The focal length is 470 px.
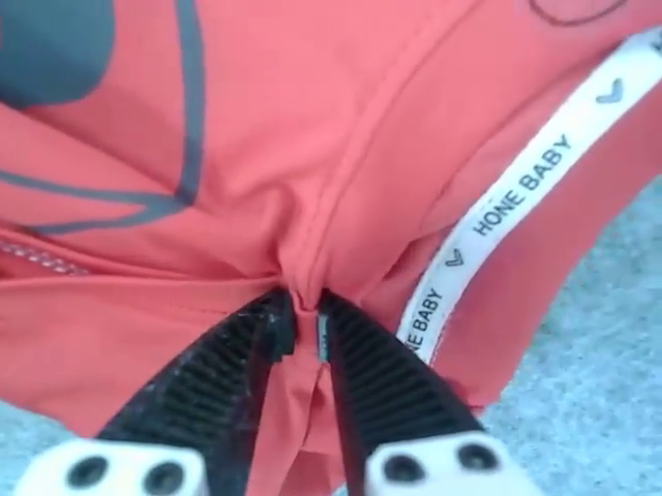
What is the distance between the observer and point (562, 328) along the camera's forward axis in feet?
0.393

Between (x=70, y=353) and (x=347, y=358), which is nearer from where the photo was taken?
(x=347, y=358)

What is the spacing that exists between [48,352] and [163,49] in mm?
96

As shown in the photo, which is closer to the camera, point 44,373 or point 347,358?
point 347,358

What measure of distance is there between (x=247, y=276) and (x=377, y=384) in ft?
0.157

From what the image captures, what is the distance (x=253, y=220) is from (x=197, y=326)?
1.53 inches

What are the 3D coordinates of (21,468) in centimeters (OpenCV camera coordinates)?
(-10.7, 8.0, 16.5)

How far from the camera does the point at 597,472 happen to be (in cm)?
14.9

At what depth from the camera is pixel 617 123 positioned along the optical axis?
0.300 ft

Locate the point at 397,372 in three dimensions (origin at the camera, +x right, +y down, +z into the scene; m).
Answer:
(0.015, 0.027, 0.097)

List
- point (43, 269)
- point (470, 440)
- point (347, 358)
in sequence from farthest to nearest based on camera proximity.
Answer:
point (43, 269), point (347, 358), point (470, 440)

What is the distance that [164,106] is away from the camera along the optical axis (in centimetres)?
10.1

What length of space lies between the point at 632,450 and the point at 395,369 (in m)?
0.099

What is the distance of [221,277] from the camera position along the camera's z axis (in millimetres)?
126

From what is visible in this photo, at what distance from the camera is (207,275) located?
12.5 centimetres

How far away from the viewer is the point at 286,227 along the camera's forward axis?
0.113 metres

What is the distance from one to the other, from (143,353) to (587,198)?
0.398 ft

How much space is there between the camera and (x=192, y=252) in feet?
0.392

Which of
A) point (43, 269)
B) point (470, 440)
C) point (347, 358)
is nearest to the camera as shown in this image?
point (470, 440)

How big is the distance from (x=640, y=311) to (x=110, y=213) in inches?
5.21

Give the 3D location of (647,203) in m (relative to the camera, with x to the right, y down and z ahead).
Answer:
(0.068, -0.008, 0.100)

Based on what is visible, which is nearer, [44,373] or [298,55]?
[298,55]

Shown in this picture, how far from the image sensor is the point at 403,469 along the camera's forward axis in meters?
0.075
